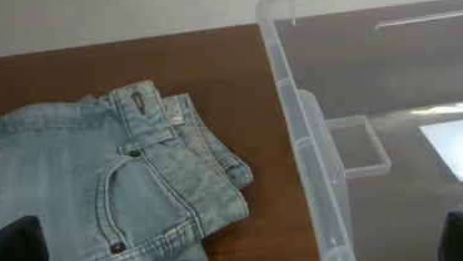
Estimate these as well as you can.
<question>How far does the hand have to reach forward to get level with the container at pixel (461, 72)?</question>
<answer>It's 0.280 m.</answer>
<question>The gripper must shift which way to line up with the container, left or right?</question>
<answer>Right!</answer>
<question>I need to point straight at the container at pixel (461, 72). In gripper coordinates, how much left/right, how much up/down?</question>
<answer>The alignment correction needed for the container at pixel (461, 72) in the gripper's own frame is 0.202 m to the right and 0.078 m down.</answer>
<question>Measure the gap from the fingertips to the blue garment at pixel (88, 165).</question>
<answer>Around 0.282 m to the blue garment at pixel (88, 165).</answer>
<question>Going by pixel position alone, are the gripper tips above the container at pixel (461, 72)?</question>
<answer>No.</answer>
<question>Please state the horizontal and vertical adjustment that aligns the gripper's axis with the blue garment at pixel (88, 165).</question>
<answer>Aligning the claw with the blue garment at pixel (88, 165) in the gripper frame takes 0.133 m to the left and 0.133 m down.</answer>
